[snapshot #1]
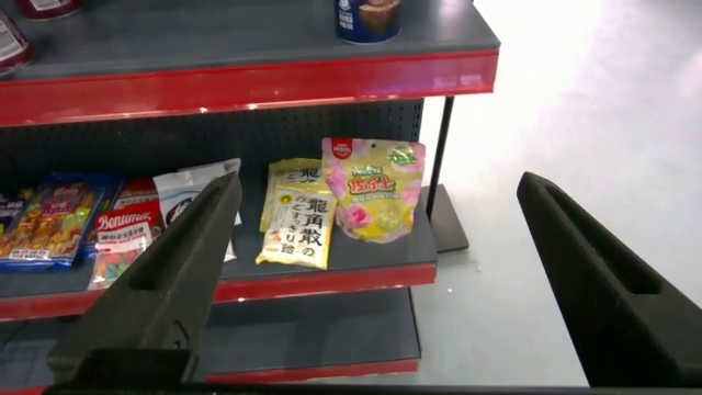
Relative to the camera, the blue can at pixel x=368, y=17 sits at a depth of three hundred twenty-four millimetres.
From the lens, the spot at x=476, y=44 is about three hundred forty millimetres away.
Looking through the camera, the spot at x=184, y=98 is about three hundred thirty-seven millimetres away.
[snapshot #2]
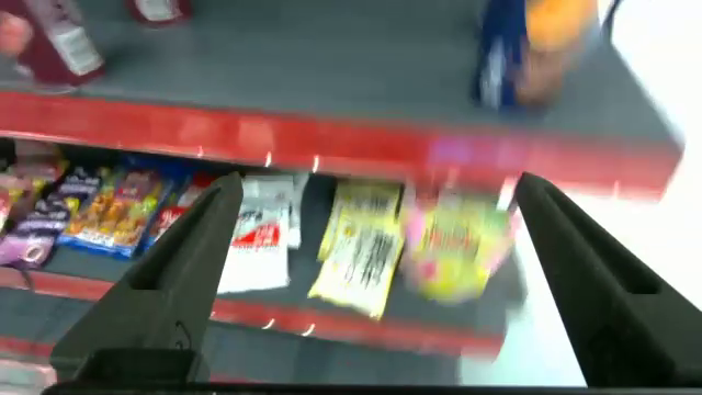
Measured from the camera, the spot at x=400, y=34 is three hundred eighty millimetres away.
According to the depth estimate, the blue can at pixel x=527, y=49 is two hundred forty millimetres from the camera.
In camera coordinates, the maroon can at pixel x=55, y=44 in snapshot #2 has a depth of two hundred seventy-two millimetres.
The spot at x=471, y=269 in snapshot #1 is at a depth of one thousand two hundred forty-four millimetres.
